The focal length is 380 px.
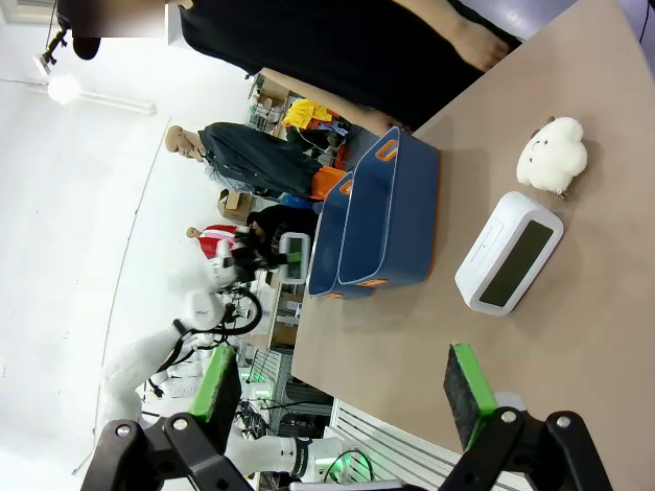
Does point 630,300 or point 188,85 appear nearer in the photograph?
point 630,300

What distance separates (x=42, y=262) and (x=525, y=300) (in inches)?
206.15

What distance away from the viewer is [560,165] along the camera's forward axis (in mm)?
339

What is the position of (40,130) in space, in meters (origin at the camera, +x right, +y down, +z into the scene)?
(-4.017, -1.627, 4.028)

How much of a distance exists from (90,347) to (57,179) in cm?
225.6

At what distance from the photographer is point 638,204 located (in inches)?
10.62

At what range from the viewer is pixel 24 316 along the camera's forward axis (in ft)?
12.01

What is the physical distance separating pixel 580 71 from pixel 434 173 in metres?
0.32

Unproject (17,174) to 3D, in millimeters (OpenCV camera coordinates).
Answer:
(-4212, -972, 3833)

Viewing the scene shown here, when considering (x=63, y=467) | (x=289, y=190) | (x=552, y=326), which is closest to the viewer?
(x=552, y=326)

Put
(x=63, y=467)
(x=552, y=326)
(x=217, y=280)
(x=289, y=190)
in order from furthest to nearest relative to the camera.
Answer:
(x=63, y=467)
(x=289, y=190)
(x=217, y=280)
(x=552, y=326)

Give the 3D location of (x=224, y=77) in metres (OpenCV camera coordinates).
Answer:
(-1.292, -2.096, 4.296)

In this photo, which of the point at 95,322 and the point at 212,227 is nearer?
the point at 95,322

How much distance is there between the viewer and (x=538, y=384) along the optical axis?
341mm

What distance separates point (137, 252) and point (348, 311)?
14.411 ft

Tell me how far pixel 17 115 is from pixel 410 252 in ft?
19.46

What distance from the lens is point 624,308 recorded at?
0.876ft

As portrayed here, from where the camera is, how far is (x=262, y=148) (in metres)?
2.10

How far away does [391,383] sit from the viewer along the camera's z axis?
2.063 ft

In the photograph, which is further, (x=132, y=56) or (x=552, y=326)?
(x=132, y=56)

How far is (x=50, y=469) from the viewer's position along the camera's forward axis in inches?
125.64

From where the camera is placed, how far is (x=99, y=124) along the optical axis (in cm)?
443.3

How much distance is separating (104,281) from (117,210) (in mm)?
943
